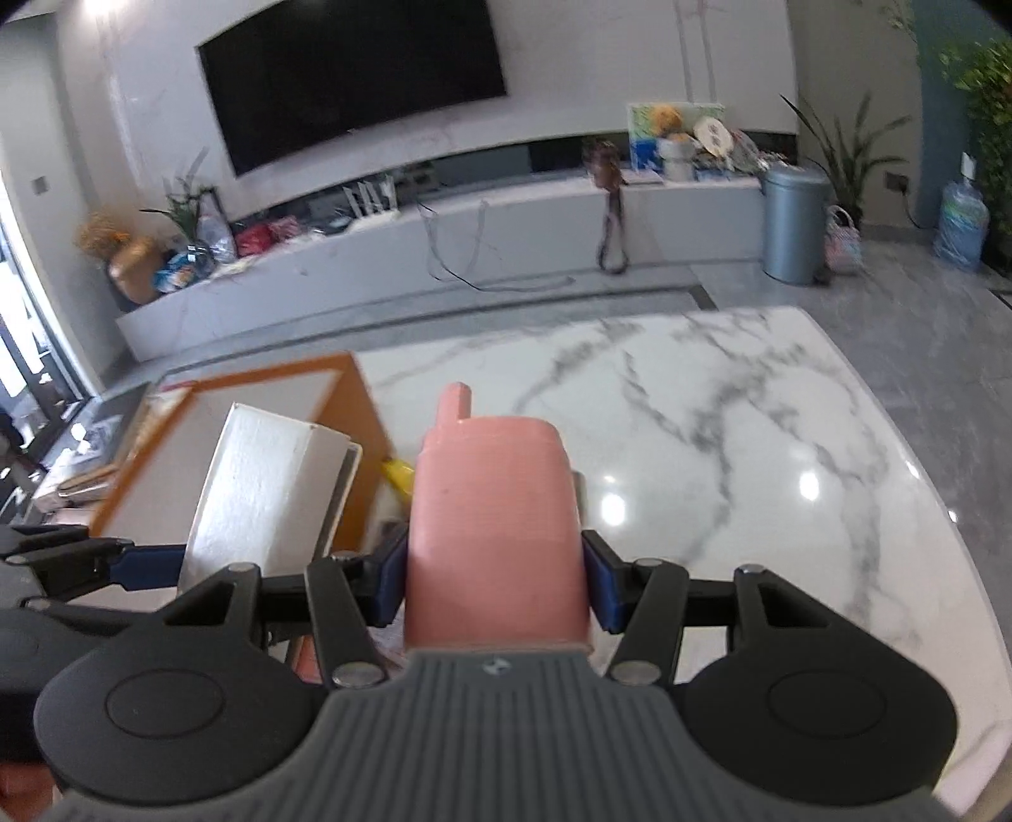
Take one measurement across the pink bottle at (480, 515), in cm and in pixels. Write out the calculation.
True size ≈ 4.3 cm
Opposite edges: (411, 515), (577, 515)
Size in pixels = 577 − 411 = 166 px
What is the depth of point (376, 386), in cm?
58.1
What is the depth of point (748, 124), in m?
1.44
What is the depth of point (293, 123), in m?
1.48
